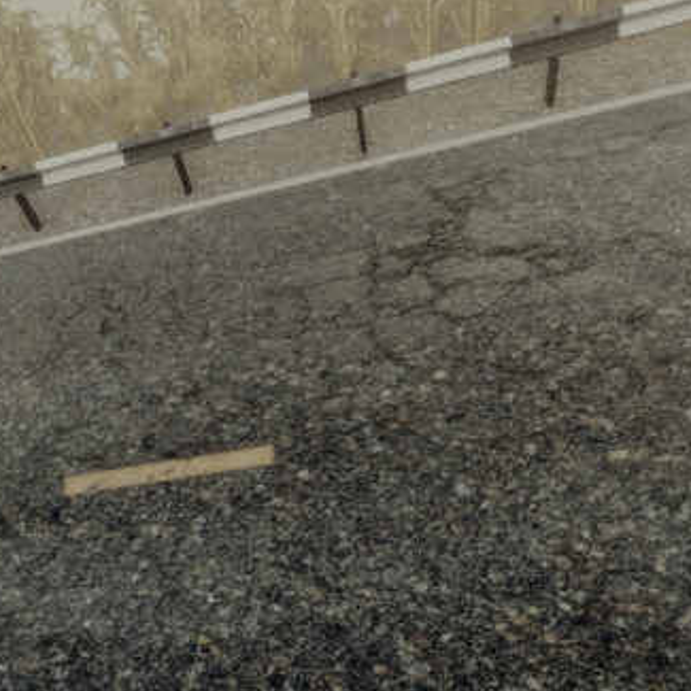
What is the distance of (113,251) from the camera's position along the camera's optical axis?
24.2 ft

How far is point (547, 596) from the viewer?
428cm

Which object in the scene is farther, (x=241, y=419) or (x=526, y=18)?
(x=526, y=18)

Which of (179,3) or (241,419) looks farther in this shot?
(179,3)

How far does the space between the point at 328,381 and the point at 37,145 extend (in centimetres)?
626

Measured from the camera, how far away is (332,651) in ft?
13.6

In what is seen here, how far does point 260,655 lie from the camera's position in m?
4.17

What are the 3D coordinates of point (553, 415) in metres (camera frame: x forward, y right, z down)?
(5.15, 1.42, 0.54)

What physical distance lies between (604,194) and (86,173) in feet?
17.1

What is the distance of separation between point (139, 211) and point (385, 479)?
490cm

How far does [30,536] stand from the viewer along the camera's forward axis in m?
4.93

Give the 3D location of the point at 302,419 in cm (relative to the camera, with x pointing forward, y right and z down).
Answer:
(539, -36, 61)

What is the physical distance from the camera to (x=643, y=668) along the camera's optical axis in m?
3.98

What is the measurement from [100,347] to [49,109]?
577cm

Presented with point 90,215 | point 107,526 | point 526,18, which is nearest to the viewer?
point 107,526

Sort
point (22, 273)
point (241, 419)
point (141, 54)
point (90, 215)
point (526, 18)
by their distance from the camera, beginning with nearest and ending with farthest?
1. point (241, 419)
2. point (22, 273)
3. point (90, 215)
4. point (526, 18)
5. point (141, 54)

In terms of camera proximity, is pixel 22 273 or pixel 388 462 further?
pixel 22 273

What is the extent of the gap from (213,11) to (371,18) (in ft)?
7.49

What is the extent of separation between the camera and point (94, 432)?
18.3 feet

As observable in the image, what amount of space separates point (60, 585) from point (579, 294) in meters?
4.64

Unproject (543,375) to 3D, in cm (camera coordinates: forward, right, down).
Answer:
(540, 141, 27)

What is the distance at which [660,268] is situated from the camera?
5.98 m

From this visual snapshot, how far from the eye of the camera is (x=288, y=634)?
167 inches
